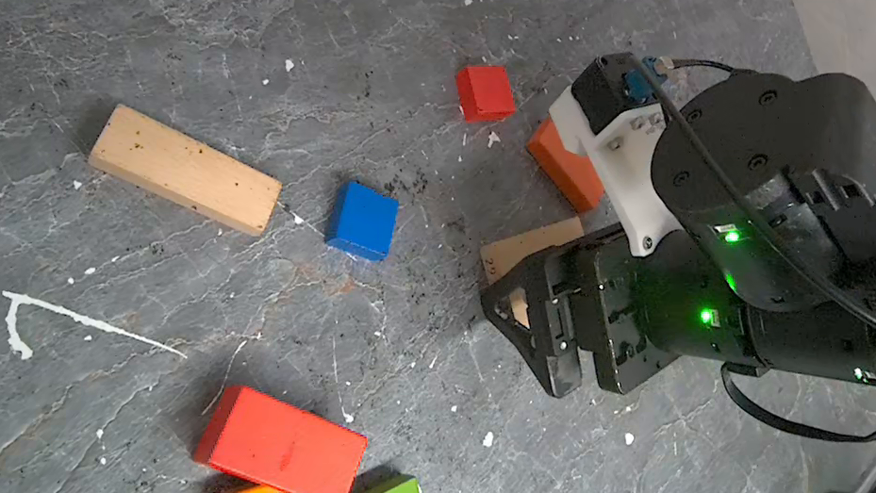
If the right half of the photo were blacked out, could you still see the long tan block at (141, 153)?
Yes.

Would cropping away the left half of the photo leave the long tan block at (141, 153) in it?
No.

